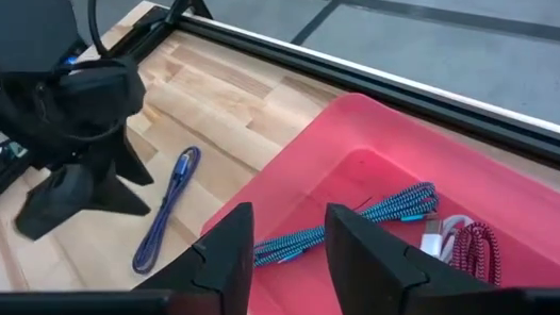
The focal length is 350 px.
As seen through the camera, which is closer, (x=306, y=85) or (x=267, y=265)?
(x=267, y=265)

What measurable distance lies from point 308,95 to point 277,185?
0.147 m

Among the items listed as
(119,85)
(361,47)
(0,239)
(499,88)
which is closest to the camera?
(119,85)

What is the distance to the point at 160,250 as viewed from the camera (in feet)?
1.176

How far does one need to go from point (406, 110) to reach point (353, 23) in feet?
5.102

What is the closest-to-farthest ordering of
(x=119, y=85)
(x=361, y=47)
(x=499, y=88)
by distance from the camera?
1. (x=119, y=85)
2. (x=499, y=88)
3. (x=361, y=47)

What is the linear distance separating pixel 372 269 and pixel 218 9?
2.490m

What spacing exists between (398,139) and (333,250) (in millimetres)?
231

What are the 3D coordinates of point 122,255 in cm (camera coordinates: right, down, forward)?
(-17.3, 10.8, 37.0)

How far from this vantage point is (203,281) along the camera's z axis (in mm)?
59

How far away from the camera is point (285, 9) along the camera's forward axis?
204.3 centimetres

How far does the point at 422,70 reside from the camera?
1.444 meters

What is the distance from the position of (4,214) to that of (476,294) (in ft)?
1.996

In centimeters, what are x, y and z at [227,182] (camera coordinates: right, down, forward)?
(-5.8, 2.7, 37.9)

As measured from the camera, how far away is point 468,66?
1.383 metres

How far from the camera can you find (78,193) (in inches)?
8.90

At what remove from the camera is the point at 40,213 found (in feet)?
0.719

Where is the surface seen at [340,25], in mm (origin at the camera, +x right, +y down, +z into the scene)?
(305, -677, 1785)

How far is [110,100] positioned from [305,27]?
177.2cm

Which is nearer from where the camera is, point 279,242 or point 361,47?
point 279,242

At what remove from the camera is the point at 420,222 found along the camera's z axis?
11.32 inches

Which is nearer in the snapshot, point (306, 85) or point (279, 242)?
point (279, 242)

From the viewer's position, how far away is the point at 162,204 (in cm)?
38.4
